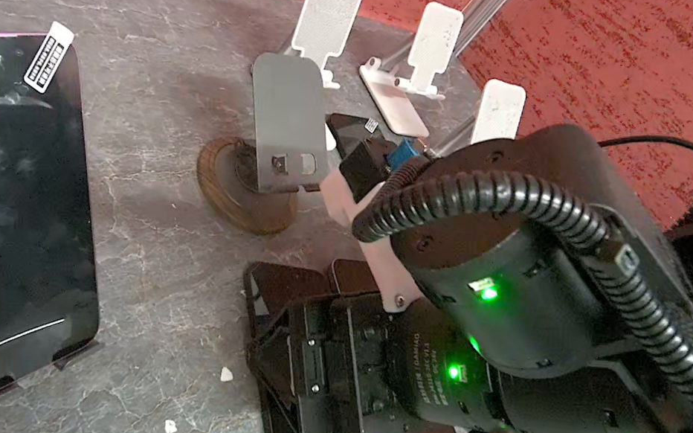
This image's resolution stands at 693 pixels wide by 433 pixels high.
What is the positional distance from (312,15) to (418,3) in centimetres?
46.2

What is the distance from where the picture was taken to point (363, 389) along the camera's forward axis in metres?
0.260

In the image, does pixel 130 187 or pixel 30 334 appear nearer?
pixel 30 334

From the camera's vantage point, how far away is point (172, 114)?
1.359ft

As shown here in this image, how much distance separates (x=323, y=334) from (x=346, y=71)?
1.458 feet

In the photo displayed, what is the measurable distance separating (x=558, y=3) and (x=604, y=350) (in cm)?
79.9

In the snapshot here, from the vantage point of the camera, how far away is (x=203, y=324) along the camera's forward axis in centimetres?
32.4

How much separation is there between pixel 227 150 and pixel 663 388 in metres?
0.314

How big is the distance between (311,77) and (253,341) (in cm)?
19.1

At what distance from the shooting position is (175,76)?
0.443 metres

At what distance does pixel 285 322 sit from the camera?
0.918 ft

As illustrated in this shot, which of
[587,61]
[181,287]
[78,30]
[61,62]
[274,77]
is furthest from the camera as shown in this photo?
[587,61]

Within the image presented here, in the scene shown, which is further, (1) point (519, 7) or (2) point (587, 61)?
(1) point (519, 7)

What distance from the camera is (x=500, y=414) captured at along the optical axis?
0.786 feet

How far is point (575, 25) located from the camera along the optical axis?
843 millimetres

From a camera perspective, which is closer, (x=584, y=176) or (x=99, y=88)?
(x=584, y=176)

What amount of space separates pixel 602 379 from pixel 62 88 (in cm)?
23.9

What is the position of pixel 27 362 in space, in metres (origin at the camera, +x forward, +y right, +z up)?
(0.214, -0.148, -0.065)

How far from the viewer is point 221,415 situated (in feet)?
0.986

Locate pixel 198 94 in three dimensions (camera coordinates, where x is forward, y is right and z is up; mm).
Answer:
(449, -140, 107)

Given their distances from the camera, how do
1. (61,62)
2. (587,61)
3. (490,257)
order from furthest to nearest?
(587,61) → (61,62) → (490,257)

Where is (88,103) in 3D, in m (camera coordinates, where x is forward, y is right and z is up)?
(0.362, -0.204, 0.083)

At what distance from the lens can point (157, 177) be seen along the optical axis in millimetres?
365
